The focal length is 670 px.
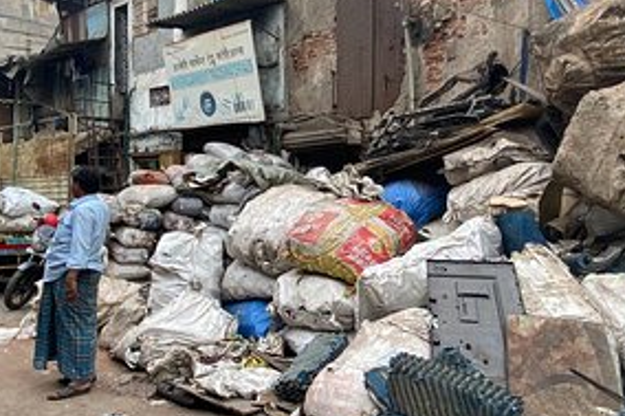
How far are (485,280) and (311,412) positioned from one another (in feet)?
3.51

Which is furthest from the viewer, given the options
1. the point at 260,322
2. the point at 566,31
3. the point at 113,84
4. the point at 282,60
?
the point at 113,84

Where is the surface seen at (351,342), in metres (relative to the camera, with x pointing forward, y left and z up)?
(3.98, -0.24, -0.76)

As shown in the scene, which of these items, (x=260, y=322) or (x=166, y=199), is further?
(x=166, y=199)

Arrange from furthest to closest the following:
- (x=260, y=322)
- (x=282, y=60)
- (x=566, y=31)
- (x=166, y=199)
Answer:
(x=282, y=60) > (x=166, y=199) > (x=260, y=322) > (x=566, y=31)

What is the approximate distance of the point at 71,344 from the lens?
15.6 ft

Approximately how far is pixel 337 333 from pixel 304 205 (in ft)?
3.80

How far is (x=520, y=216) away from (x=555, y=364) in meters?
1.43

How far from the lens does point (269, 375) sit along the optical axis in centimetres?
441

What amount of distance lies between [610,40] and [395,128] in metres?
2.88

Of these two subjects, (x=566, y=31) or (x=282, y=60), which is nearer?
(x=566, y=31)

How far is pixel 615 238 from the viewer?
3998 mm

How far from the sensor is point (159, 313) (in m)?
5.36

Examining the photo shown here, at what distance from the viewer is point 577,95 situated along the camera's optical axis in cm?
431

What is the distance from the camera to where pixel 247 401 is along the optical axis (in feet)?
13.6

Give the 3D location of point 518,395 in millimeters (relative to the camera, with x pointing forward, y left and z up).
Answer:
(3110, -952, -840)

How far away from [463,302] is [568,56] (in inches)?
76.8

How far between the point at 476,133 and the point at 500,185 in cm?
93

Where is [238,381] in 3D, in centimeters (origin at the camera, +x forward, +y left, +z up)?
(432, 43, -104)

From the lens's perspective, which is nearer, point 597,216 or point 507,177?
point 597,216

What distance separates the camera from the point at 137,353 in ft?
17.0

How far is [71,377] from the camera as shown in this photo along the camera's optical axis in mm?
4781

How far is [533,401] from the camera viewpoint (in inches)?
121
